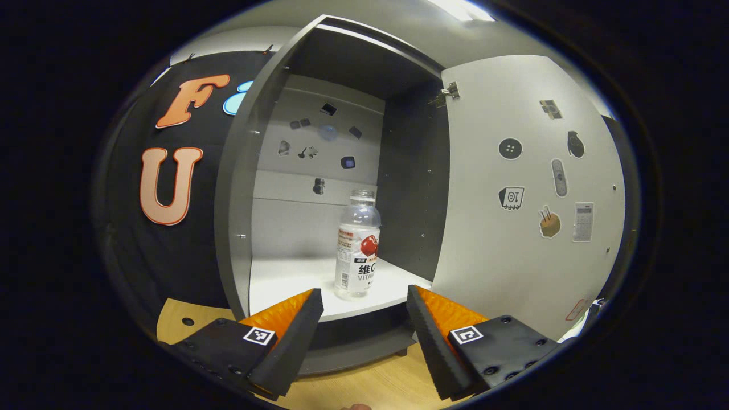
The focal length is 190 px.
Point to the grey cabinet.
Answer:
[245,188]

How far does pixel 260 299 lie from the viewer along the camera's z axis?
20.7cm

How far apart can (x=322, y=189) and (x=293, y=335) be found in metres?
0.409

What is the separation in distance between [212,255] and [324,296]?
45.7 cm

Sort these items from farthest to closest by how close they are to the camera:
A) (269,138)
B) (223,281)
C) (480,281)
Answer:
(269,138), (480,281), (223,281)

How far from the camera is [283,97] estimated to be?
38.1 cm

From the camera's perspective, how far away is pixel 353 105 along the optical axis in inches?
19.20

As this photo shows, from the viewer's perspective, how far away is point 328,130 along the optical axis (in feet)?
1.496

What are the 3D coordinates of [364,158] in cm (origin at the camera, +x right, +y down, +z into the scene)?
(0.3, -16.2, 51.3)

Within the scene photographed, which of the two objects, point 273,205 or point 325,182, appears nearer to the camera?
point 273,205

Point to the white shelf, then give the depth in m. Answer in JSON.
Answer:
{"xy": [285, 282], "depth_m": 0.286}

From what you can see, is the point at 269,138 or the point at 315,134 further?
the point at 315,134

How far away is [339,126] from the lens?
0.470m

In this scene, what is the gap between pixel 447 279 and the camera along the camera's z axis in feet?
0.940

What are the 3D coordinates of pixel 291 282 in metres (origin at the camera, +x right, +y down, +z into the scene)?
(-0.132, 0.155, 0.290)

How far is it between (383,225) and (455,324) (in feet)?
1.365

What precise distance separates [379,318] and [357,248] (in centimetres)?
35.8

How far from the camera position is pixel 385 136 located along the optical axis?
1.712 feet

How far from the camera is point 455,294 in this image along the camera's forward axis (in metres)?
0.263

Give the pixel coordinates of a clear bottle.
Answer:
(357, 245)
